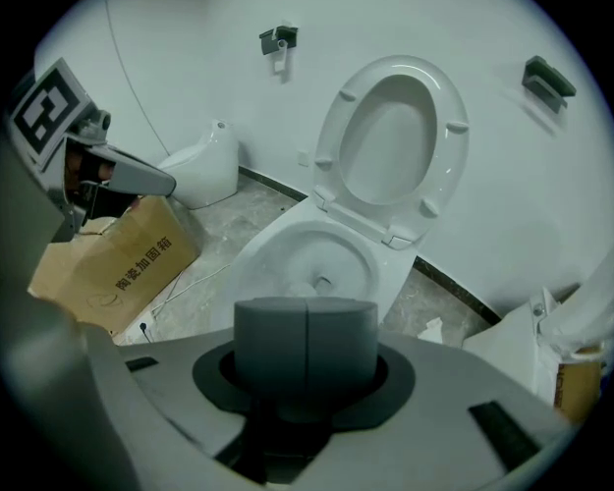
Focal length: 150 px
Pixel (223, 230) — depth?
35.2 inches
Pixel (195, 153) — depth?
29.1 inches
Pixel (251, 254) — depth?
13.0 inches
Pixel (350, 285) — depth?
18.4 inches
